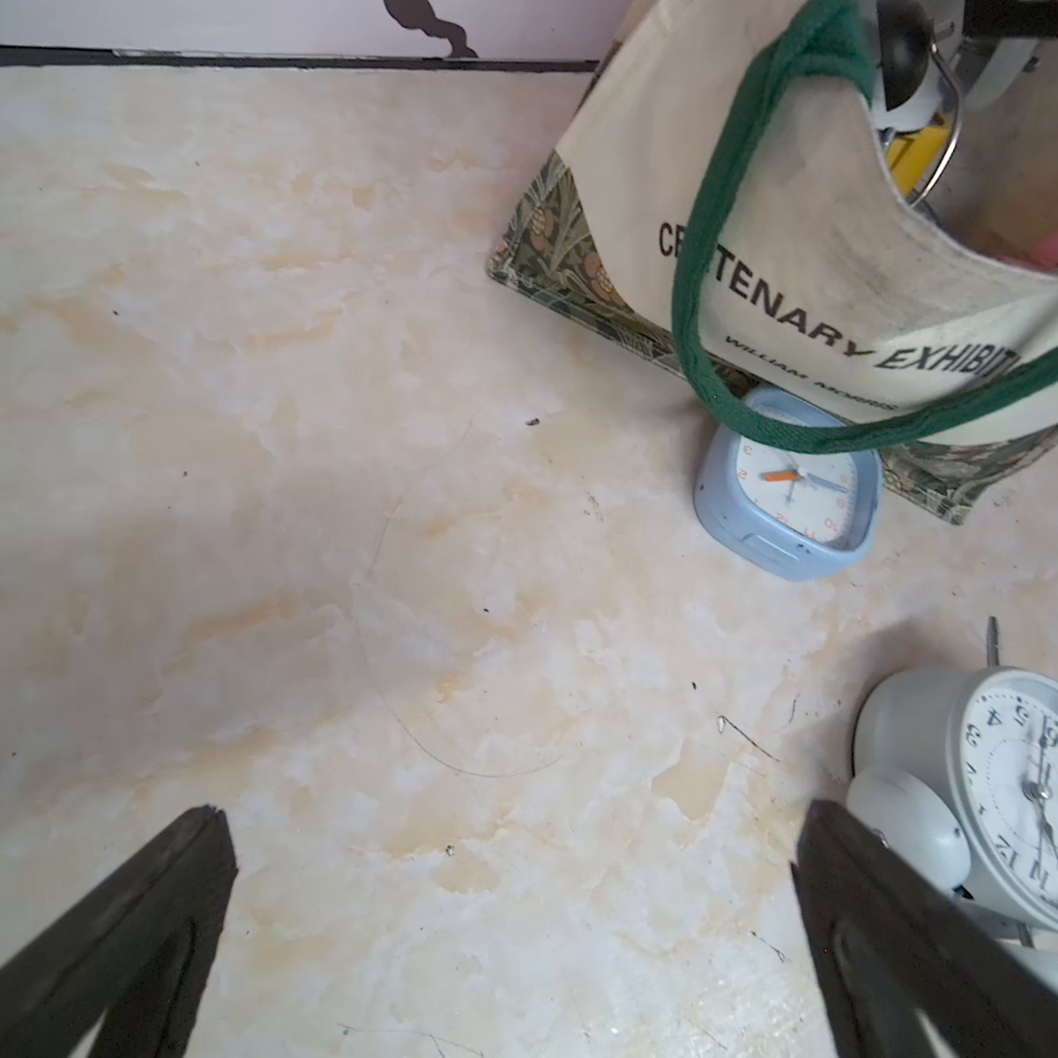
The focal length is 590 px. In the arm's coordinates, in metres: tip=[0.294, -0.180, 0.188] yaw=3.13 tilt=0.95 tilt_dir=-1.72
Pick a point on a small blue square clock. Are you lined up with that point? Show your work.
Small blue square clock: at (788, 484)
Going straight down, the gripper lands at: (423, 833)
Gap right in the image ≈ 0.190 m
Gap up in the image ≈ 0.162 m
Image right, in the arm's axes = (cos(yaw), sin(yaw)) = (cos(3.13), sin(3.13)) = (-1.000, 0.012)
Image up, in the arm's axes = (-sin(yaw), cos(yaw)) = (-0.012, -1.000)
Move = gap right × image right + gap up × image up = 0.190 × (-1.000, 0.012) + 0.162 × (-0.012, -1.000) = (-0.192, -0.160) m
Goal = tip + move = (0.294, -0.180) + (-0.192, -0.160) = (0.102, -0.340) m
Length of the move = √((-0.192)² + (-0.160)²) = 0.250 m
Lined up (within 0.02 m)? 0.250 ≥ 0.02, so no
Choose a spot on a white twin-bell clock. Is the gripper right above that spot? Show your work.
White twin-bell clock: at (1026, 797)
Going straight down, the gripper lands at: (423, 833)
Gap right in the image ≈ 0.272 m
Gap up in the image ≈ 0.013 m
Image right, in the arm's axes = (cos(yaw), sin(yaw)) = (cos(3.13), sin(3.13)) = (-1.000, 0.012)
Image up, in the arm's axes = (-sin(yaw), cos(yaw)) = (-0.012, -1.000)
Move = gap right × image right + gap up × image up = 0.272 × (-1.000, 0.012) + 0.013 × (-0.012, -1.000) = (-0.272, -0.010) m
Goal = tip + move = (0.294, -0.180) + (-0.272, -0.010) = (0.022, -0.190) m
Length of the move = √((-0.272)² + (-0.010)²) = 0.272 m
Lined up (within 0.02 m)? 0.272 ≥ 0.02, so no
